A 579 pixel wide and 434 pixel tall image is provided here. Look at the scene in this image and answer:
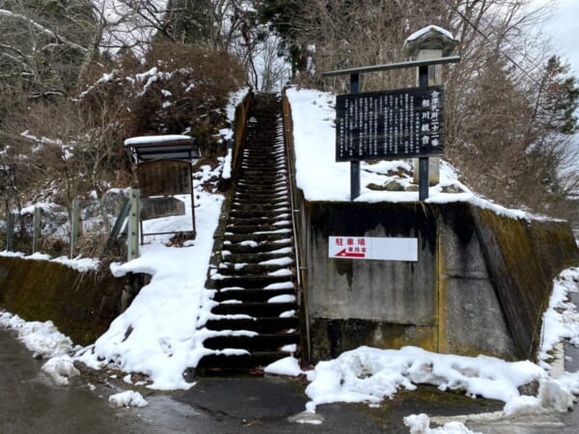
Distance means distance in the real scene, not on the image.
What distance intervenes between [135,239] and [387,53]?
9928mm

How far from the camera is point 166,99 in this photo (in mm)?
13383

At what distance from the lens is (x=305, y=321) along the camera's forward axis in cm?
588

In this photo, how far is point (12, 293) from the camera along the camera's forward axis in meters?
10.2

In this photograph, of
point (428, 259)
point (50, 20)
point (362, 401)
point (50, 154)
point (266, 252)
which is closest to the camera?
point (362, 401)

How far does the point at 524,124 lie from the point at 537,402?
13.1 metres

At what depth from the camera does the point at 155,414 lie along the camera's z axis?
427cm

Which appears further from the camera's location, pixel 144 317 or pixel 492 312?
pixel 144 317

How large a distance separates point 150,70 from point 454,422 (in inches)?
506

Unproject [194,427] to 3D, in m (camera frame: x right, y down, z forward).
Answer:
(-0.88, 1.96, 3.99)

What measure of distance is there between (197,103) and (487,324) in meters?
11.5

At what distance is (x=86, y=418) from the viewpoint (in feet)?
13.8

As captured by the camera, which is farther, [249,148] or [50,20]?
[50,20]

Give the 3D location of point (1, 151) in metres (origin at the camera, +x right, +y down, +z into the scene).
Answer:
(-9.33, -2.11, 13.91)

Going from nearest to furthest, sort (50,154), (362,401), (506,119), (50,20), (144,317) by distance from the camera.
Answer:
(362,401)
(144,317)
(50,154)
(506,119)
(50,20)

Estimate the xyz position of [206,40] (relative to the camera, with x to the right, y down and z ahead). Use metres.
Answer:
(-4.88, -10.36, 25.11)

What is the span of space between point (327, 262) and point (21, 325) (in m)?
6.69

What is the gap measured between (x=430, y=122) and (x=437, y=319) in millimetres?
2428

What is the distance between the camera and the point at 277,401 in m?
4.56

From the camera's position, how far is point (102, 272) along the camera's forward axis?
24.8 feet

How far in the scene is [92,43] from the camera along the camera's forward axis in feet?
62.1

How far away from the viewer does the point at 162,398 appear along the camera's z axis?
15.4 ft
